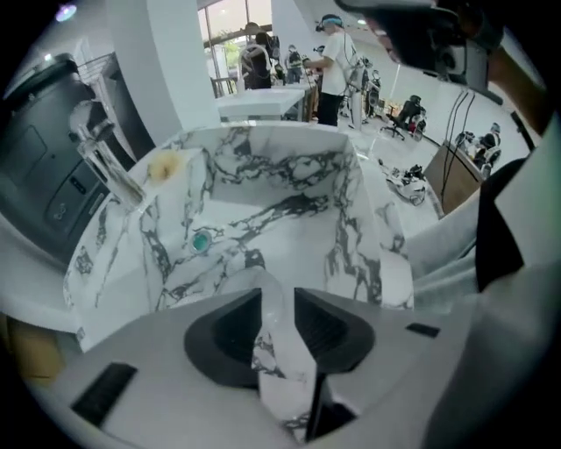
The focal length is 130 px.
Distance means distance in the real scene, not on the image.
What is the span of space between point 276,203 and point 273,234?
0.272 feet

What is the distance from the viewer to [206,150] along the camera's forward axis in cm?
26.9

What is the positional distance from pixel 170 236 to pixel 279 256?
0.759 ft

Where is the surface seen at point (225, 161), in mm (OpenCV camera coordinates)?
(-125, -147, 281)

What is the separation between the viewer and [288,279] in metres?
0.224

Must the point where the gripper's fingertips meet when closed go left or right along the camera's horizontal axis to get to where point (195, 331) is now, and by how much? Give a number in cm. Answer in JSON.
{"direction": "left", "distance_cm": 5.0}

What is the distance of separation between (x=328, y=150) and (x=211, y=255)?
31.0 centimetres

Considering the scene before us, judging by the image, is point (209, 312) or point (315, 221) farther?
point (315, 221)

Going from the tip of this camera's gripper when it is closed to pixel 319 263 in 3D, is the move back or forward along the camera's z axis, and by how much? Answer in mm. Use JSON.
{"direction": "forward", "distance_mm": 126}

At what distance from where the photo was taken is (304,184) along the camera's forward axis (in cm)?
28.2

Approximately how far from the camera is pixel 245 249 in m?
0.256

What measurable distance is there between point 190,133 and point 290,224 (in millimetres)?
328

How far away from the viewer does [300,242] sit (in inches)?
10.26

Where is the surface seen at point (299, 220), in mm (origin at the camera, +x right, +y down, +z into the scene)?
(44, -8, 286)

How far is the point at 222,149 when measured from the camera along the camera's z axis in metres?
0.262

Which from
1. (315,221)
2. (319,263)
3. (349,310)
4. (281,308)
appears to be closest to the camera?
(349,310)

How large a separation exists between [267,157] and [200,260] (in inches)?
10.10

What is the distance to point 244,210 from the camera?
1.004 ft

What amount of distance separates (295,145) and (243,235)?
21.1 centimetres

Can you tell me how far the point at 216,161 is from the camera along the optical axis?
0.286m

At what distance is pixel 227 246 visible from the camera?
26.0 centimetres

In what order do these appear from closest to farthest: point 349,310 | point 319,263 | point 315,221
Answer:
1. point 349,310
2. point 319,263
3. point 315,221

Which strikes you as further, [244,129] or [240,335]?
[244,129]

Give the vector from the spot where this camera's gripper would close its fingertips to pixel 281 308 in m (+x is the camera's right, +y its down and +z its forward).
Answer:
(-0.003, 0.086, 0.088)

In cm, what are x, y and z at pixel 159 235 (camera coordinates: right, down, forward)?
(-23.5, 2.2, 20.6)

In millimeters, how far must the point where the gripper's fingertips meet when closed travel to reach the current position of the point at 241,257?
160
